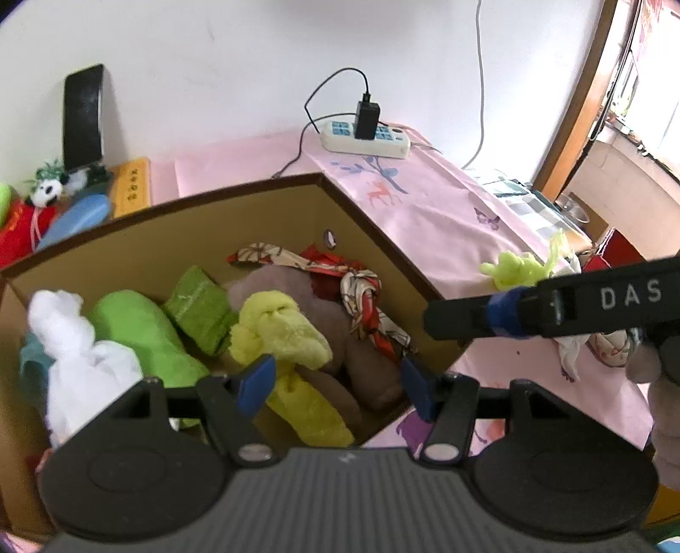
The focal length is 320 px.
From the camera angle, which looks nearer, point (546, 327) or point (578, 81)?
point (546, 327)

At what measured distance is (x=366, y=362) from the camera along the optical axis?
0.732ft

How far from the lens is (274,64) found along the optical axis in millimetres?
457

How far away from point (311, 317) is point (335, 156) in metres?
0.39

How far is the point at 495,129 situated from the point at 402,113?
0.43 m

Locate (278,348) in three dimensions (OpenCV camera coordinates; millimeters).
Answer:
(-35, 41, 177)

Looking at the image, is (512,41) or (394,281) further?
(512,41)

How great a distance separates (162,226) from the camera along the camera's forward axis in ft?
0.74

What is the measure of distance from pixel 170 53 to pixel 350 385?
52.6 cm

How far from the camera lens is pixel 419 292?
0.20 metres

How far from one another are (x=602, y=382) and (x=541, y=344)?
0.363 feet

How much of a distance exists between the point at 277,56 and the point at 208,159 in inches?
8.59

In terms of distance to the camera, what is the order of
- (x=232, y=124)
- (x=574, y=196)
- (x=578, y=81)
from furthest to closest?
(x=574, y=196) → (x=578, y=81) → (x=232, y=124)

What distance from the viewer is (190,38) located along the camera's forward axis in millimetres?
349

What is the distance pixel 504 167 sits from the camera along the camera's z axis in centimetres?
105.9

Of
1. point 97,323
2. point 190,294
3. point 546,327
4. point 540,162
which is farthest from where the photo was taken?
point 540,162

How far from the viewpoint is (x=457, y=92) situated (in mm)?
694

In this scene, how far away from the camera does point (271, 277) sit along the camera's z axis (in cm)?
24.9

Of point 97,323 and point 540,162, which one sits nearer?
point 97,323

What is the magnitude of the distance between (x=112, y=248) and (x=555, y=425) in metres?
0.28

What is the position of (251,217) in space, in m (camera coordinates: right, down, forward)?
(-0.078, -0.052, 0.269)

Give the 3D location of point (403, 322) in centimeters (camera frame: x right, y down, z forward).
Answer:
(4.6, 3.4, 22.7)

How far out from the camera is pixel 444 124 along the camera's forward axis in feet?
2.48
